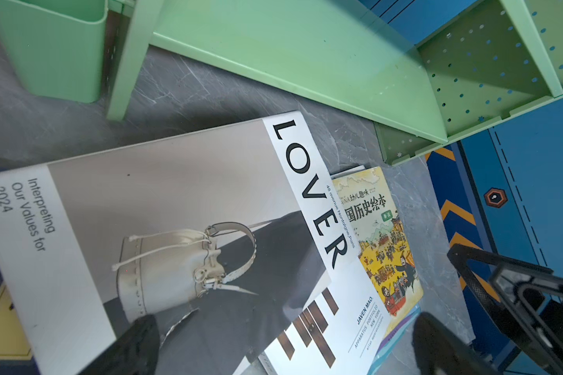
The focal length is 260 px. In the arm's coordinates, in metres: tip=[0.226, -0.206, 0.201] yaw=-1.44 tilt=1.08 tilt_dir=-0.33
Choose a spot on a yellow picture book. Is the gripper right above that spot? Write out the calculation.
Yellow picture book: pixel (364, 192)
Where the gripper would land: (180, 320)
Error right in the image: about 0.308 m
Error up in the image: about 0.182 m
Image right, in the arm's axes = (cos(yaw), sin(yaw)) = (cos(-1.44), sin(-1.44)) = (0.130, -0.991)
Image up, in the arm's axes = (-sin(yaw), cos(yaw)) = (0.991, 0.130)
Move = error right * image right + error up * image up = 0.308 * (0.130, -0.991) + 0.182 * (0.991, 0.130) = (0.220, -0.282) m
Goal = tip + move = (0.226, -0.206) + (0.220, -0.282) = (0.446, -0.488) m
Distance to move = sqrt(0.220^2 + (-0.282)^2) = 0.358 m
Lined up (within 0.02 m)? 0.358 >= 0.02, so no
